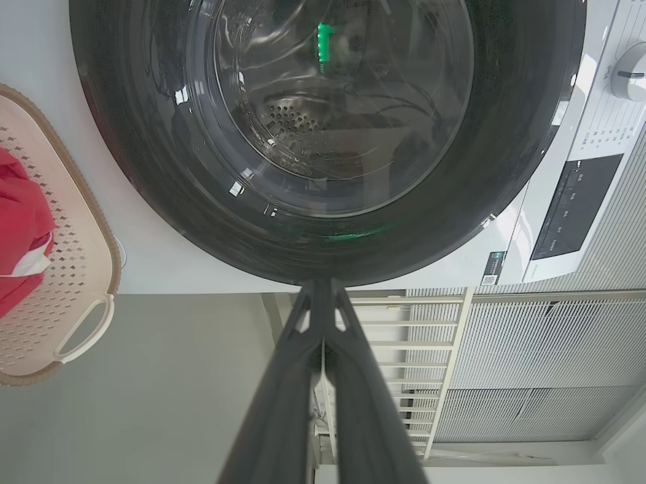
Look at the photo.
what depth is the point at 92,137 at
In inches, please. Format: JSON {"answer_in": 15}
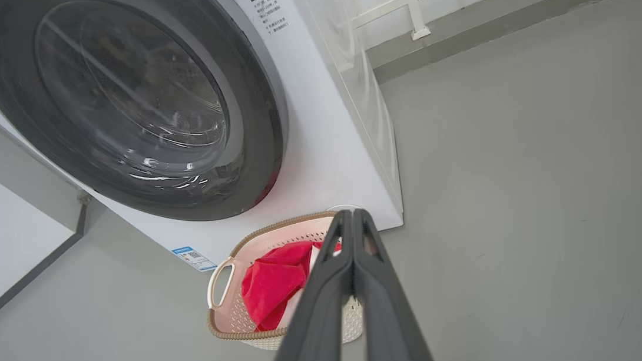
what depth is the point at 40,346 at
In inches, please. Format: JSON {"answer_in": 41}
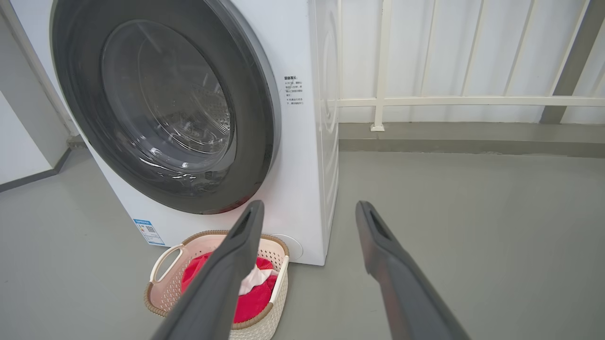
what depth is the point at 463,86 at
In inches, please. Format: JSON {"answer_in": 43}
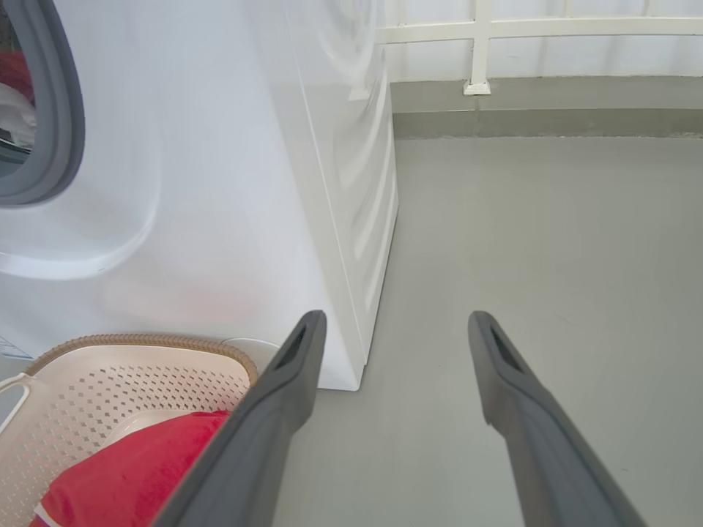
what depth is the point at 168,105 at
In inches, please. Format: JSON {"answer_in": 8}
